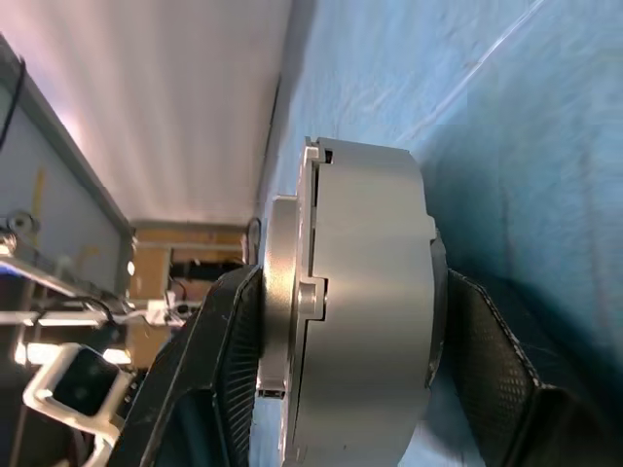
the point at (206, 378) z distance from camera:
6 cm
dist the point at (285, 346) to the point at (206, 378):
3 cm
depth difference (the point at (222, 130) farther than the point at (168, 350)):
76 cm
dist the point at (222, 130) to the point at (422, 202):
80 cm
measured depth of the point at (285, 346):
9 cm
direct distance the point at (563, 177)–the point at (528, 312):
3 cm
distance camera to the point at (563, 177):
7 cm
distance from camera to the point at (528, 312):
7 cm
